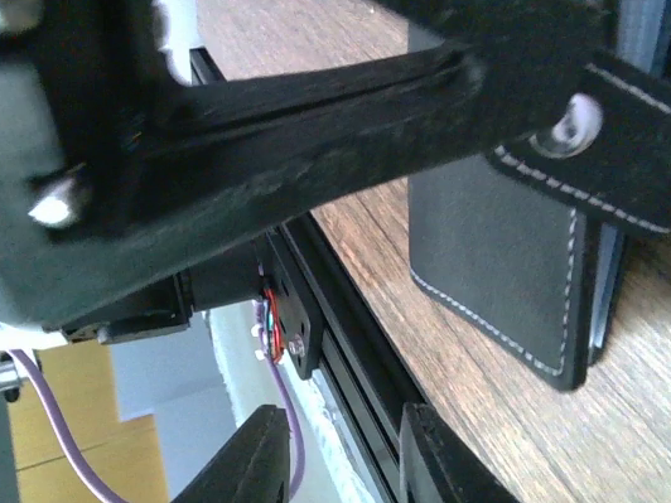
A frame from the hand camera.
farther from viewpoint the spot at pixel (500, 414) vs the spot at pixel (198, 182) = spot at pixel (500, 414)
the spot at pixel (662, 38) z distance from camera (centimetres) = 8.6
Euclidean distance the spot at pixel (631, 430) to the spot at pixel (145, 17) (centimetres) = 13.2
